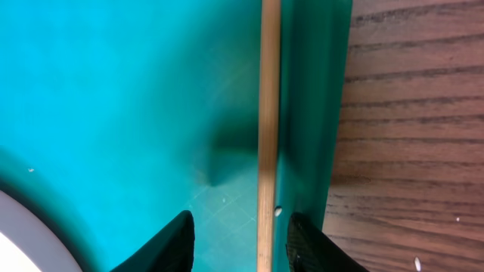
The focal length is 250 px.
Test item: indicate whether the teal serving tray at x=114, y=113 is located left or right of the gripper.
(1) left
(2) right
Answer:
1
Going 6 cm along the direction the fingers point: short of the teal serving tray still?
(1) No
(2) Yes
Answer:
1
How far should the fingers shift up or down, in the wrist frame, to be in line with the teal serving tray?
(1) 3.6 cm down
(2) 3.6 cm up
Answer:
2
aim check on the loose rice grain, tolerance 3 cm
(1) No
(2) Yes
Answer:
2
how much further does the gripper need to advance to be level with the loose rice grain
Answer:
1.1 cm
How far are the pincers' tips from the thin wooden chopstick?
(1) 3.9 cm
(2) 7.9 cm
Answer:
1
